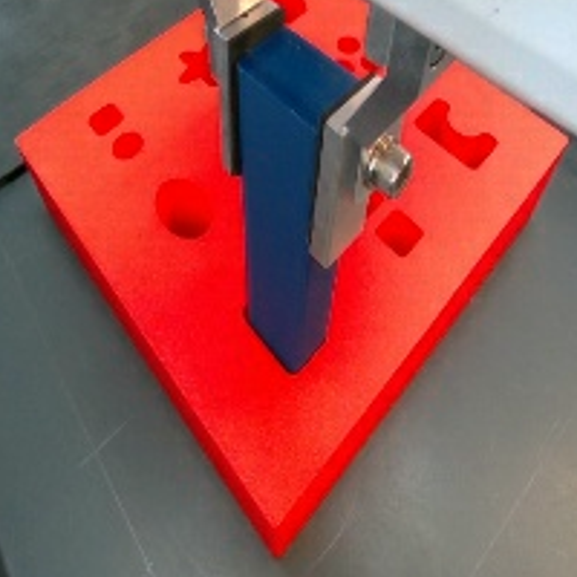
Q: which is nearer, the spot at column 509, row 171 or the spot at column 183, row 7
Answer in a sentence.
A: Pretty sure it's the spot at column 509, row 171.
Q: which is nearer, the spot at column 113, row 229 or the spot at column 287, row 214
Answer in a sentence.
A: Pretty sure it's the spot at column 287, row 214.
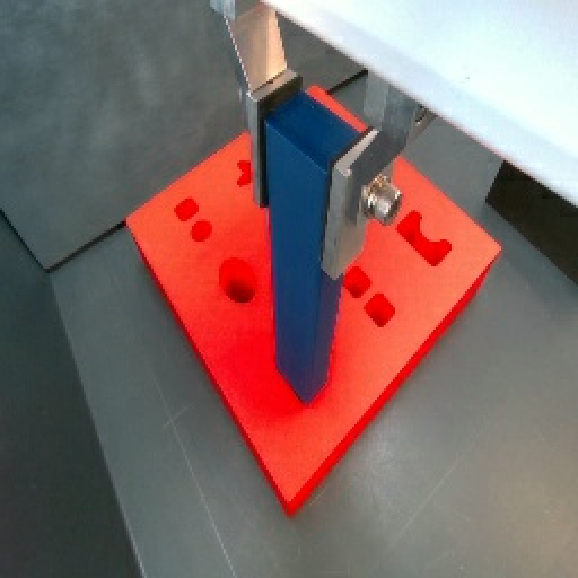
Q: which is nearer, the spot at column 100, row 254 or the spot at column 98, row 400
Answer in a sentence.
A: Pretty sure it's the spot at column 98, row 400.
Q: which is nearer, the spot at column 129, row 463 or the spot at column 240, row 109
Answer in a sentence.
A: Pretty sure it's the spot at column 129, row 463.
